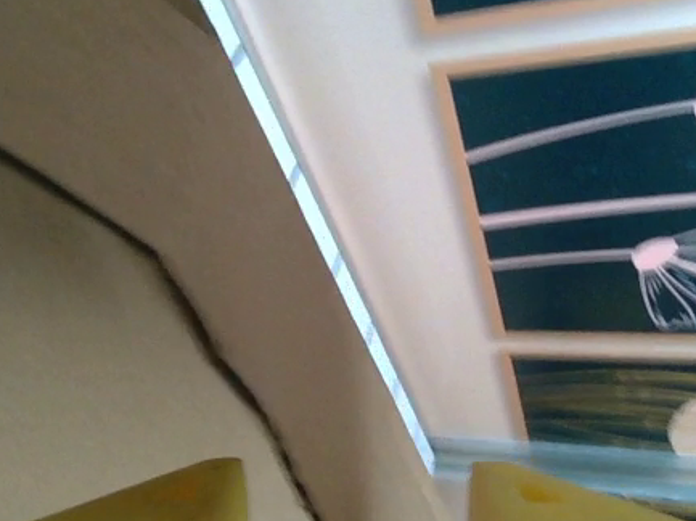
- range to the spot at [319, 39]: 16.7 inches.
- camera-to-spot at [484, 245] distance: 21.7 inches.
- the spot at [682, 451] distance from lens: 29.6 inches.
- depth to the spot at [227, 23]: 15.1 inches.
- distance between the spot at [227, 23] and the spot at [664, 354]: 19.9 inches.
